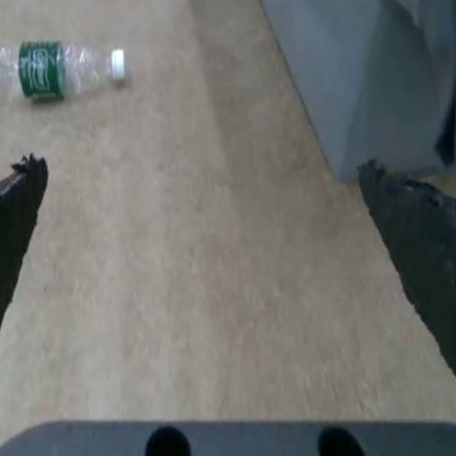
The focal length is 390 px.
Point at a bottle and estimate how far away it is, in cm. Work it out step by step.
Pixel: (42, 71)
Endpoints: (0, 70), (124, 70)
Apparent size = 124 − 0 = 124 px
Actual size ≈ 17.5 cm
Depth = focal length × actual size ÷ apparent size = 390 × 17.5 ÷ 124 = 55.0 cm
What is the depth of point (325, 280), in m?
0.378
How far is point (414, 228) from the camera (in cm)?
9.9
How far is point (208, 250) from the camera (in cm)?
41.1
